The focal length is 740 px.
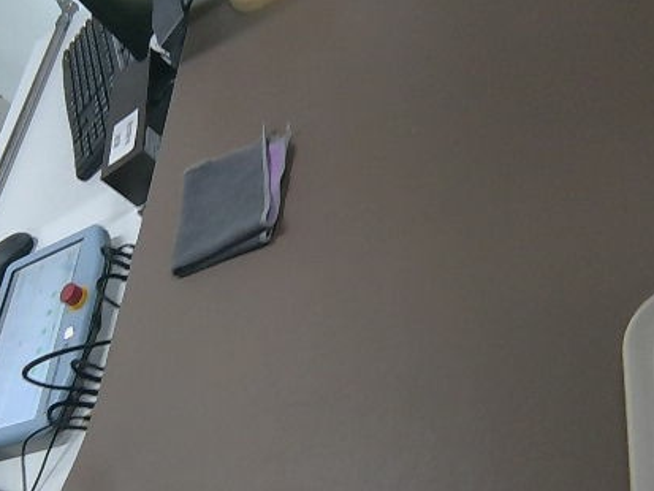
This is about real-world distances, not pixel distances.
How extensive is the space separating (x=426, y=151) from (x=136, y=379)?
0.322 metres

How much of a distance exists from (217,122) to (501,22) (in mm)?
322

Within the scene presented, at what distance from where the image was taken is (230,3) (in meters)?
0.931

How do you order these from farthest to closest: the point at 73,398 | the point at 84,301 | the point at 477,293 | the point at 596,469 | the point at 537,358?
1. the point at 84,301
2. the point at 73,398
3. the point at 477,293
4. the point at 537,358
5. the point at 596,469

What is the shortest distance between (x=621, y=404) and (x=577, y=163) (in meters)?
0.171

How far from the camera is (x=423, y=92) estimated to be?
629 mm

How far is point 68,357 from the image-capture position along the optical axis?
85.6 centimetres

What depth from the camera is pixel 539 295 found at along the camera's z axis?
46.1cm

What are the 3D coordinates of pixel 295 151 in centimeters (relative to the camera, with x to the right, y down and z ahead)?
(-3.0, -8.7, 69.2)

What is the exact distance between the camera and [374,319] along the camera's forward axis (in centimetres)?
52.8

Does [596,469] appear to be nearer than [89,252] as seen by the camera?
Yes

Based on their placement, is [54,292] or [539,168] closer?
[539,168]

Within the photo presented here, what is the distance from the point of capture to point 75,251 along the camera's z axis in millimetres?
991

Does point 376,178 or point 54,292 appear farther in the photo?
point 54,292

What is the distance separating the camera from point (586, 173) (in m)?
0.490

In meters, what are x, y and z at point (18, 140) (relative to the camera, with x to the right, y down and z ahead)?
(-0.608, -0.208, 1.436)

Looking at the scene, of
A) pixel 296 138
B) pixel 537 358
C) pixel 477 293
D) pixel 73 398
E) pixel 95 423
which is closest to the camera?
pixel 537 358

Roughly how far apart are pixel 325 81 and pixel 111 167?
38.7 centimetres

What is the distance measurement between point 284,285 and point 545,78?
9.92 inches

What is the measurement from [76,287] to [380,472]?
574 mm

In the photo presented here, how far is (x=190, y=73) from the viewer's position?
2.960ft

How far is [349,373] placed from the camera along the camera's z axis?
51.5 cm

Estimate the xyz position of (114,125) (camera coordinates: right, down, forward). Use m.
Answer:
(-0.302, -0.170, 1.046)
